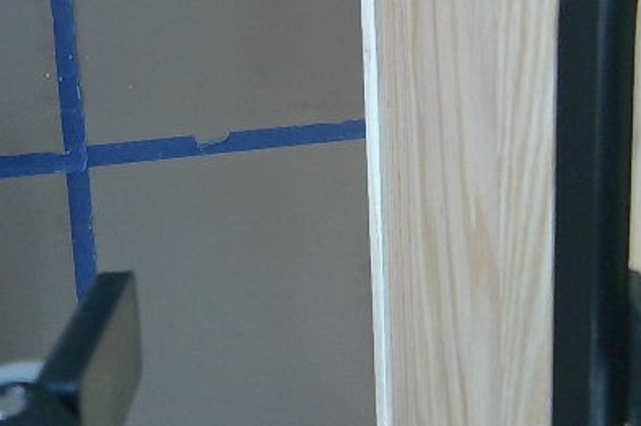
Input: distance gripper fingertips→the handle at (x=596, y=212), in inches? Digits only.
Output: 2.1
